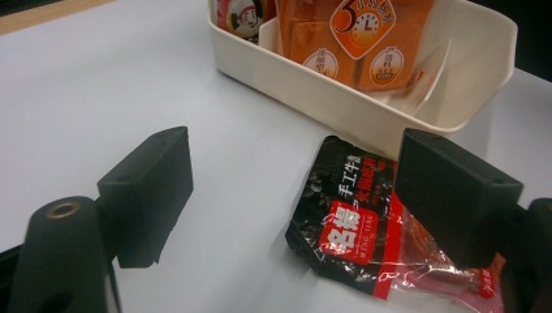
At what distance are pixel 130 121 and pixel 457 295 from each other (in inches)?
10.05

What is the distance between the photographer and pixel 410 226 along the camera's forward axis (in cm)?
18.5

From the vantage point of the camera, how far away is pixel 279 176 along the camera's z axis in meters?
0.212

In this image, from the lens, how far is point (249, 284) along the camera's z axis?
161mm

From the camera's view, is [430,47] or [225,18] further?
[430,47]

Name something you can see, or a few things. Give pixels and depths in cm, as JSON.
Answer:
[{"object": "red-and-black snack packet", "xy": [365, 228], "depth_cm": 18.2}]

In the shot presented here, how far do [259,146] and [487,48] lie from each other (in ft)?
0.702

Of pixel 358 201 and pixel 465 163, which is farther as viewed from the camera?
pixel 358 201

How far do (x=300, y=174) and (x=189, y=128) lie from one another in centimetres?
9.6

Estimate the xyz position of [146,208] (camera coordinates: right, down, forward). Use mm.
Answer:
(-34, 14, 74)

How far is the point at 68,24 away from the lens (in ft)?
0.972

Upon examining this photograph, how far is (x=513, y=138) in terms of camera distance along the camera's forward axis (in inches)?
11.12

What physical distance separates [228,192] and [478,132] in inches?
10.07

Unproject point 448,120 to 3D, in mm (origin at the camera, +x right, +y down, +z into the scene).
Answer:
(141, -29, 228)

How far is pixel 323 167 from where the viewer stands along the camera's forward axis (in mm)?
216

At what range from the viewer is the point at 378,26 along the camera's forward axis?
0.775ft

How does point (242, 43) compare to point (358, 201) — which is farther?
point (242, 43)

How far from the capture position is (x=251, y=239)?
0.178m
